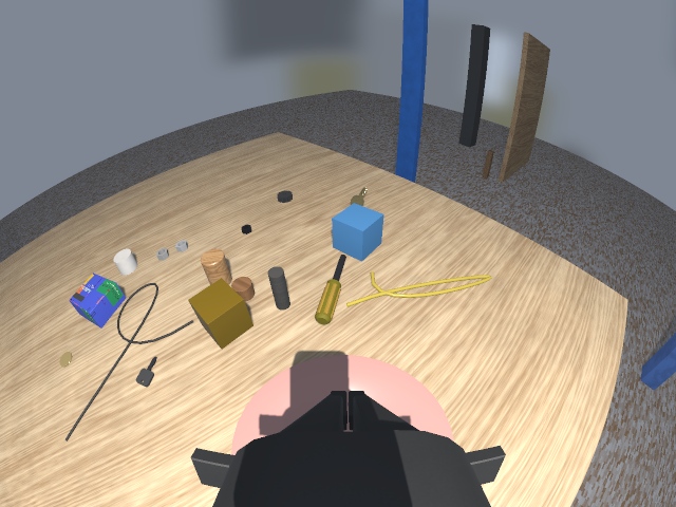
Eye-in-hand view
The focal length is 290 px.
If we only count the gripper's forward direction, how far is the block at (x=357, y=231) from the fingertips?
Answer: 0.277 m
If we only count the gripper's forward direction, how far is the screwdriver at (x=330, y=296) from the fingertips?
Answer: 0.218 m
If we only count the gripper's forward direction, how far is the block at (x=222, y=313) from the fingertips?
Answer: 0.160 m
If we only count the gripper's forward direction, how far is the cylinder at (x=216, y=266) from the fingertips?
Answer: 0.233 m
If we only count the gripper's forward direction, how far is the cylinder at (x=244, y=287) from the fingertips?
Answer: 0.229 m
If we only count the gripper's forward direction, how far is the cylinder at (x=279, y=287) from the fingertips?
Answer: 0.204 m
